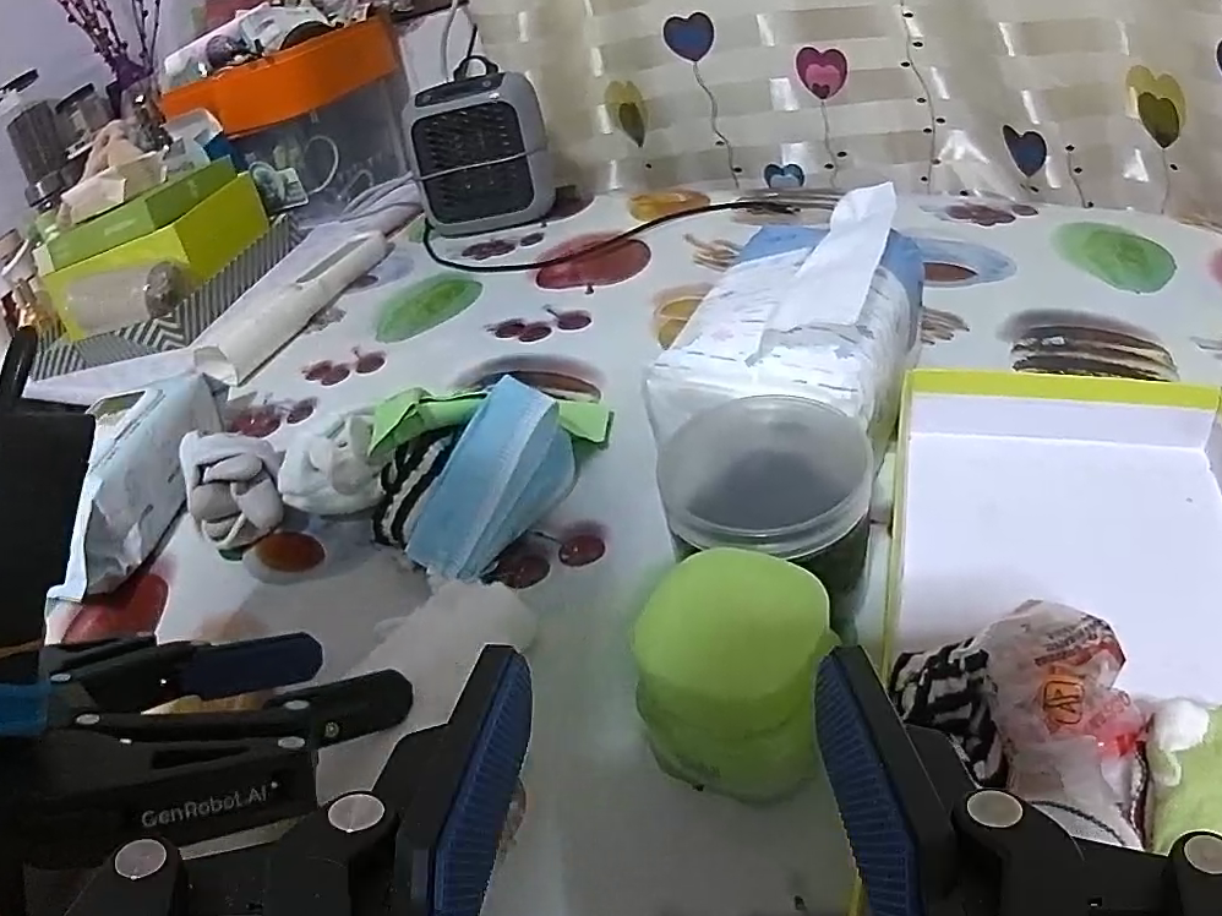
Query: Going by the photo, to move the blue face mask to where the green cup is, would you go right or left?
Result: Right
Query: Please say whether the blue face mask is too wide for gripper fingers that open to 0.02 m. (yes/no)
Result: Yes
Query: On the screen, which way vertically is the green cup from the blue face mask? Up or down?
Result: Down
Query: Toward the green cup: does the blue face mask go closer to the camera or farther from the camera?
Result: Closer
